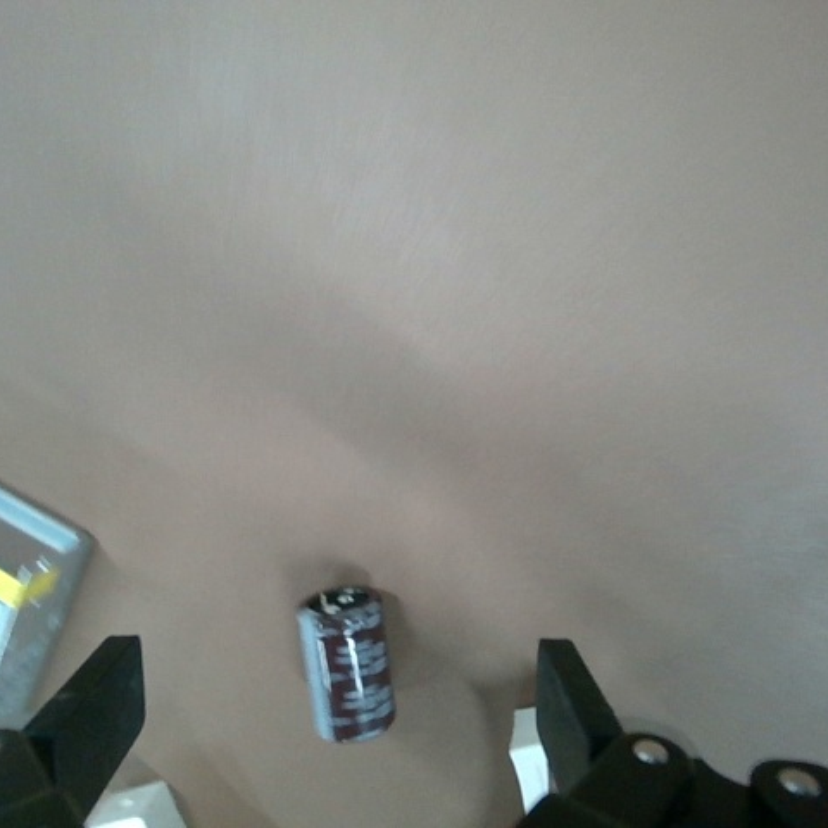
fingertips—the electrolytic capacitor distance? I estimate 7.3 centimetres.
